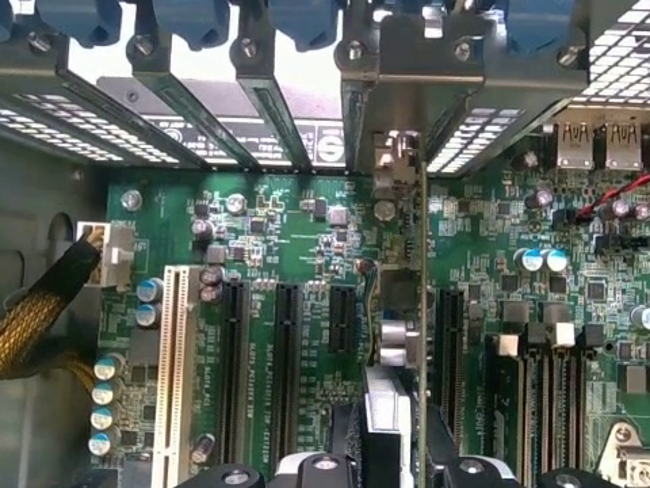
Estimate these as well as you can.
the spot at column 268, row 468 distance to camera: 20.8 cm
the spot at column 180, row 157 depth value: 19.6 cm
the motherboard at column 306, row 243 distance from viewpoint: 21.1 cm
viewer distance to the spot at column 141, row 243: 21.4 cm
the spot at column 360, row 2 vs the spot at column 18, row 359 closest: the spot at column 360, row 2
lens-to-spot at column 507, row 189 distance: 20.7 cm
the spot at column 146, row 441 observed depth: 21.0 cm
